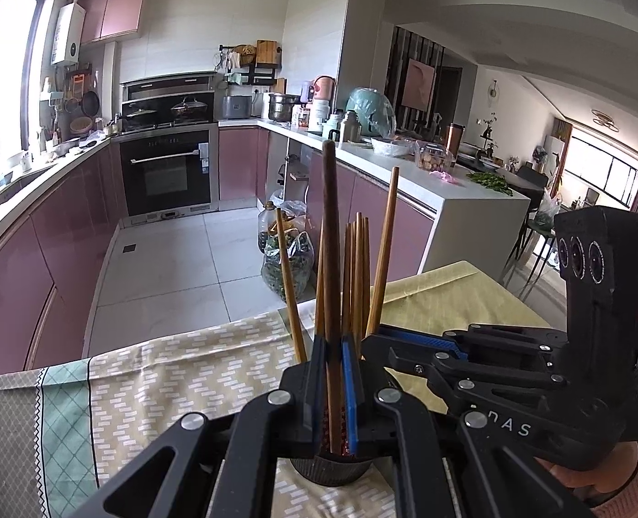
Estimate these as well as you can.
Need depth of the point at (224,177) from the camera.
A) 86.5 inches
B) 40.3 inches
A
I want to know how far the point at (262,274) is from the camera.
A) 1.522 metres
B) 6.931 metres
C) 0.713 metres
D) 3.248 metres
A
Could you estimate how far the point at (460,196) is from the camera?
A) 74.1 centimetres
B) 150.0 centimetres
A
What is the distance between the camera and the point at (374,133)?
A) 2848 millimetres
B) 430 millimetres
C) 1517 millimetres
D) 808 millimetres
C
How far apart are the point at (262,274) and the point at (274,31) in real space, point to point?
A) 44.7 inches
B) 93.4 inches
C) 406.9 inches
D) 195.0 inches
B
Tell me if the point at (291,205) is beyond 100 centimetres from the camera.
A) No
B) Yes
B
